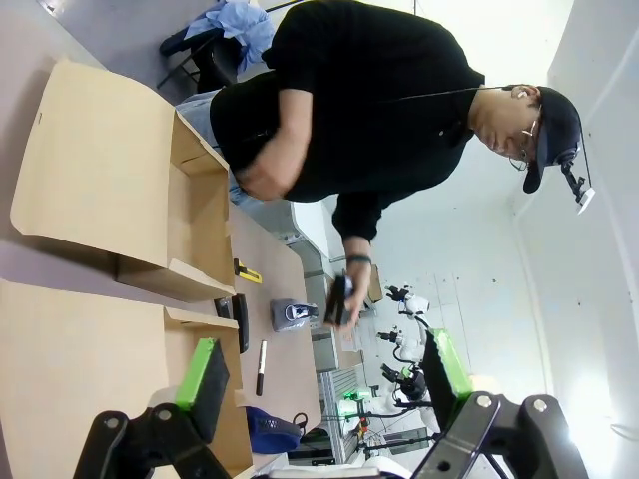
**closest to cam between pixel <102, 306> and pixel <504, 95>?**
pixel <102, 306>

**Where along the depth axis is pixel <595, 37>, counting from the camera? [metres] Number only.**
1.70

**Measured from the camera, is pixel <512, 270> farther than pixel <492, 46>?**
yes

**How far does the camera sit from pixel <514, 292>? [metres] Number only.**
3.24

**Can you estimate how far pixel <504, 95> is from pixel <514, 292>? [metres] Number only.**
3.12

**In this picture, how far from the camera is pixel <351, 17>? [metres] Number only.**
0.60

